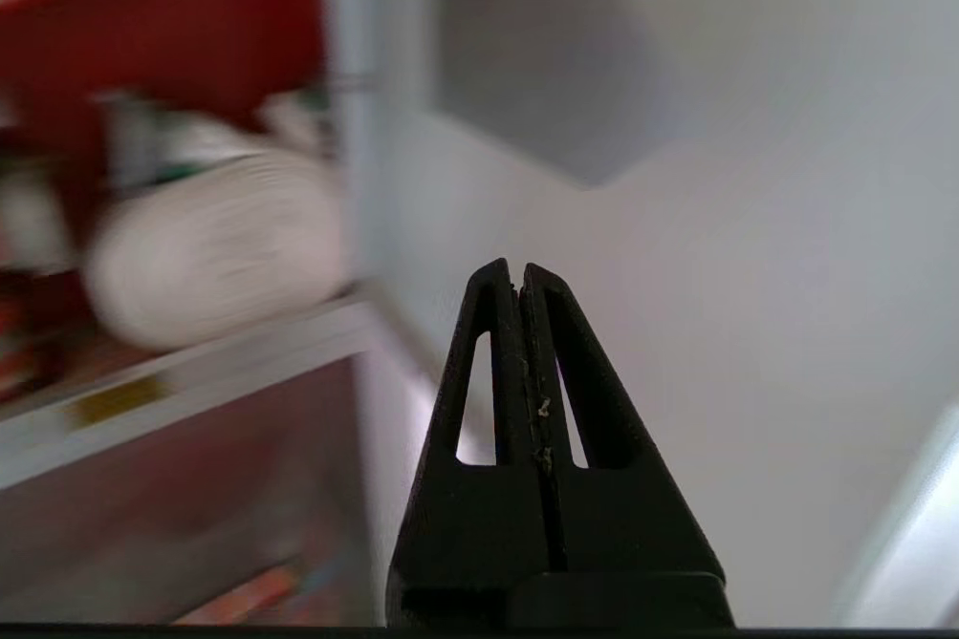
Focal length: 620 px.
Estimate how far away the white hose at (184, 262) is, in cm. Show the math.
Actual size ≈ 28.2 cm
Edge pixels: (90, 294), (339, 210)
Apparent size = √((339 − 90)² + (294 − 210)²) = 263 px
Depth = focal length × actual size ÷ apparent size = 620 × 28.2 ÷ 263 = 66.5 cm
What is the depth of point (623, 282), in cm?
38.8
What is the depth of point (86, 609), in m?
0.744
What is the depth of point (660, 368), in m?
0.380
